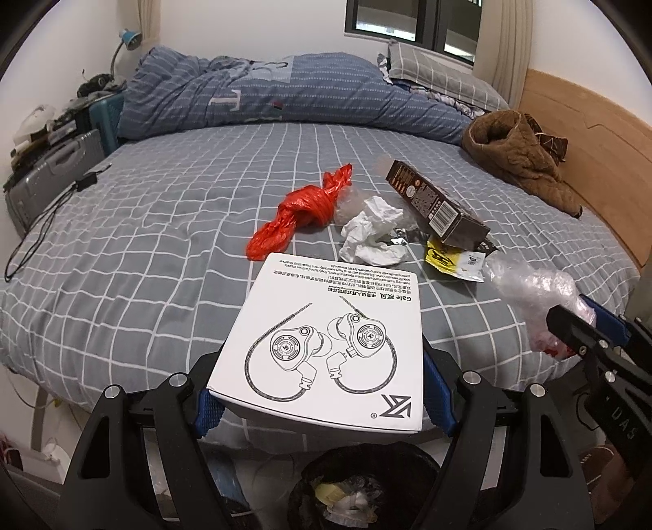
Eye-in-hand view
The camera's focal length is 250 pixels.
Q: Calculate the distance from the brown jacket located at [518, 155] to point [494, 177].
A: about 119 mm
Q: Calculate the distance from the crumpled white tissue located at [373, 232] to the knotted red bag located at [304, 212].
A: about 90 mm
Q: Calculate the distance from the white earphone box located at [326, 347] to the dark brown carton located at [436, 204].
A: about 273 mm
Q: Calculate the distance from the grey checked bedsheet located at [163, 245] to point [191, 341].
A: about 155 mm
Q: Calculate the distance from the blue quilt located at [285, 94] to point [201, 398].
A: about 939 mm
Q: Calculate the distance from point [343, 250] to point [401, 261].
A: about 73 mm
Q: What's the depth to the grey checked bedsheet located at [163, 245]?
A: about 276 mm
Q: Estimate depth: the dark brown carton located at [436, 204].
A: about 288 mm
